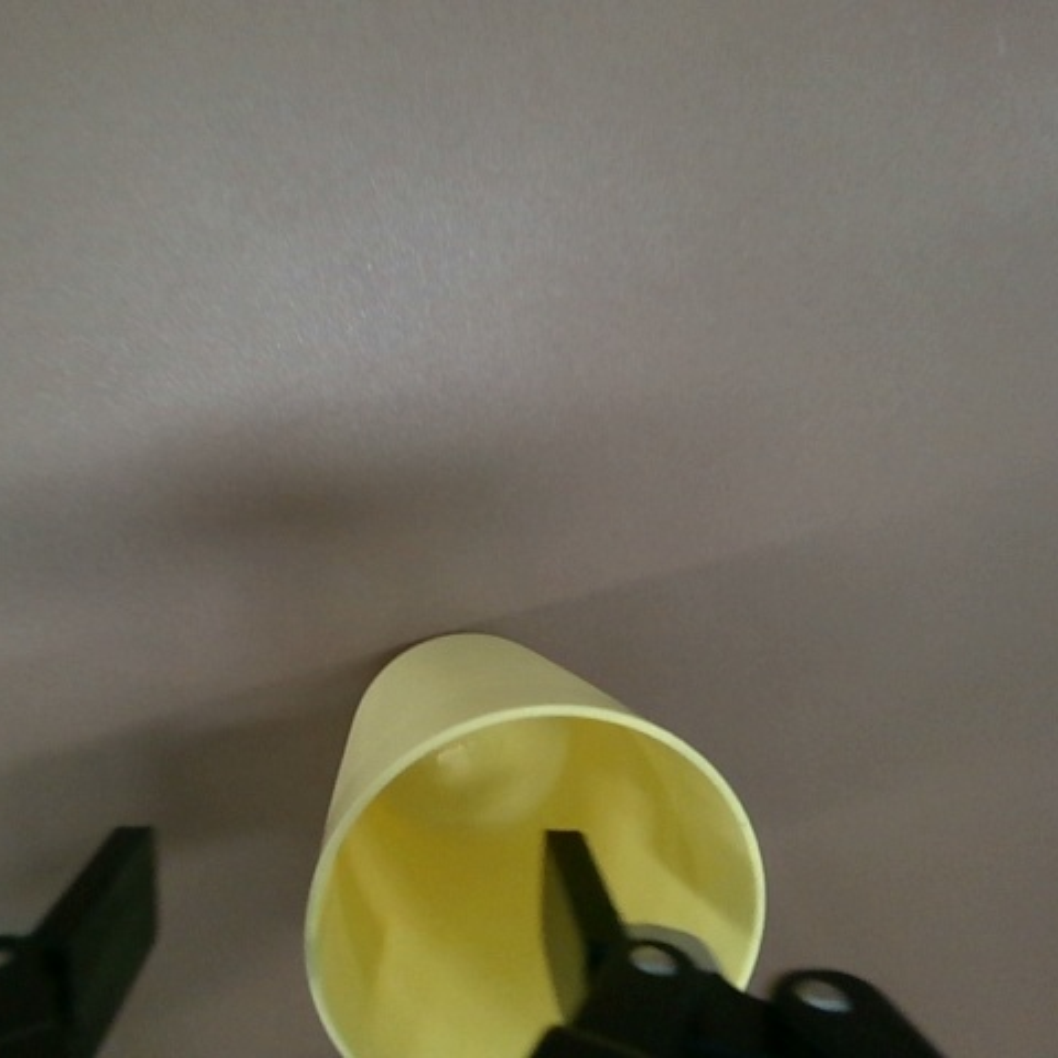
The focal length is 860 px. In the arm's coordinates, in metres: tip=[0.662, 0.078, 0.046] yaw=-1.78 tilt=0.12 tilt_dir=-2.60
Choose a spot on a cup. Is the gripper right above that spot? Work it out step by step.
Cup: at (452, 728)
Spot straight below the gripper: (350, 861)
Gap right in the picture ~ 0.017 m
Gap up in the picture ~ 0.036 m
Picture right, in the arm's axes = (cos(yaw), sin(yaw)) = (cos(-1.78), sin(-1.78)) = (-0.208, -0.978)
Picture up, in the arm's axes = (-sin(yaw), cos(yaw)) = (0.978, -0.208)
Move = gap right * picture right + gap up * picture up = 0.017 * (-0.208, -0.978) + 0.036 * (0.978, -0.208) = (0.032, -0.024) m
Goal = tip + move = (0.662, 0.078) + (0.032, -0.024) = (0.694, 0.054) m
Length of the move = sqrt(0.032**2 + (-0.024)**2) = 0.040 m
Lined up (within 0.02 m)? 0.040 >= 0.02, so no
